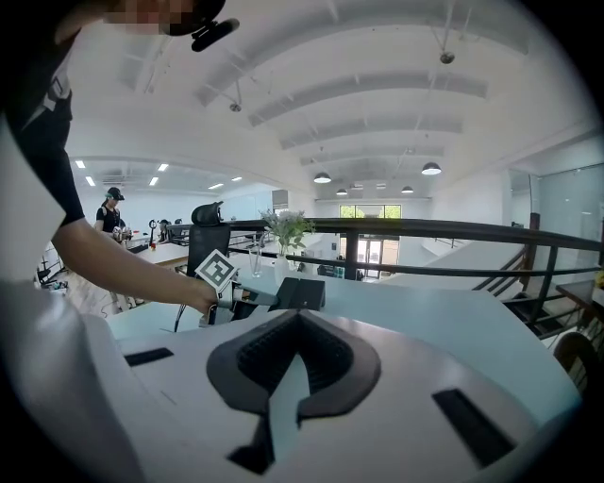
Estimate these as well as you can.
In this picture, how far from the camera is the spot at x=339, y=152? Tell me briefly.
It's about 4.75 m away.
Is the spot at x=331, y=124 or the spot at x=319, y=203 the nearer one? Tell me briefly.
The spot at x=331, y=124 is closest.
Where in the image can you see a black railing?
x=426, y=232
